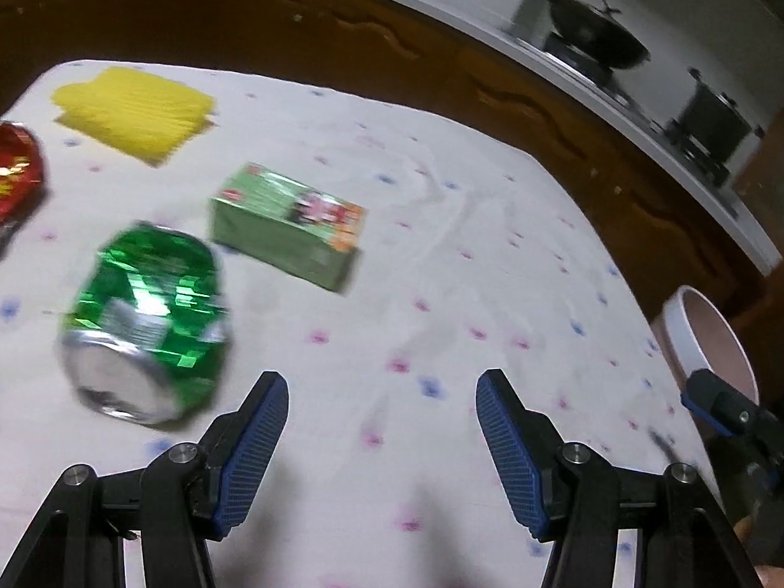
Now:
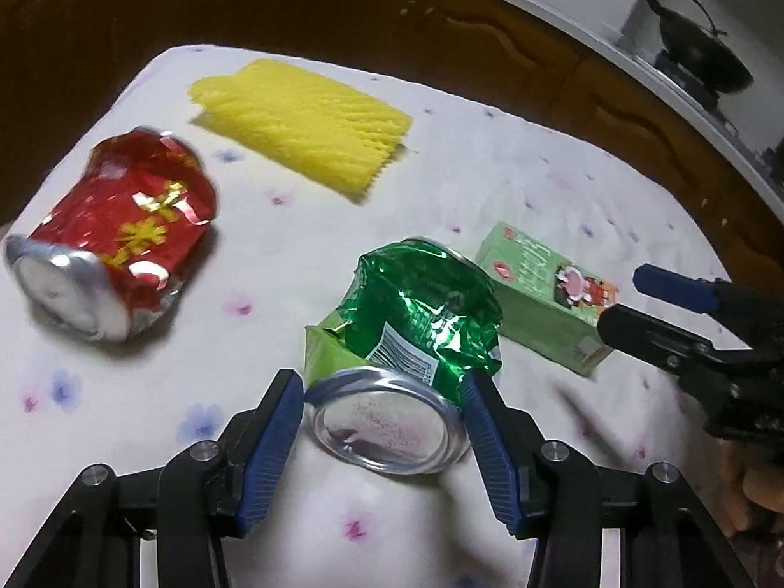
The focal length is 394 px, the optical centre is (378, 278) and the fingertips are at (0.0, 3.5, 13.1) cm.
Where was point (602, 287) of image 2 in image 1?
[350, 209]
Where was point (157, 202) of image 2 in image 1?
[8, 171]
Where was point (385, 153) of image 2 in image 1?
[188, 129]
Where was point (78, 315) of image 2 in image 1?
out of view
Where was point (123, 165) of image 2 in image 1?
out of view
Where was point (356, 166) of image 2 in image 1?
[157, 140]
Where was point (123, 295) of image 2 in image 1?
out of view
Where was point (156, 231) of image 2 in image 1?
[4, 188]
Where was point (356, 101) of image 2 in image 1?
[173, 92]
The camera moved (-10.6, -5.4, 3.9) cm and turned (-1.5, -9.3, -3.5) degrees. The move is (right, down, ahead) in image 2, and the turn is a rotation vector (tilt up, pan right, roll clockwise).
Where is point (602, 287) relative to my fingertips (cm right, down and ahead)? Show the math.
In image 1: (350, 209)
Lens distortion: too large to triangulate
Estimated depth ≈ 19.9 cm
Right of the camera ≈ 12.8 cm
Down from the camera ≈ 0.5 cm
From the fingertips = (right, down, depth) - fingertips = (12.8, 0.5, 19.9) - (0.0, 3.5, 13.1) = (12.8, -3.0, 6.8) cm
If I closed now, would that point be between the fingertips? no
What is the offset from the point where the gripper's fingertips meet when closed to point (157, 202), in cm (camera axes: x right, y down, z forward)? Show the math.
In image 1: (8, 171)
Lens distortion: too large to triangulate
Estimated depth ≈ 15.6 cm
Right of the camera ≈ -10.0 cm
Down from the camera ≈ -3.4 cm
From the fingertips = (right, down, depth) - fingertips = (-10.0, -3.4, 15.6) - (0.0, 3.5, 13.1) = (-10.0, -6.9, 2.5) cm
If I closed now, would that point be between the fingertips? no
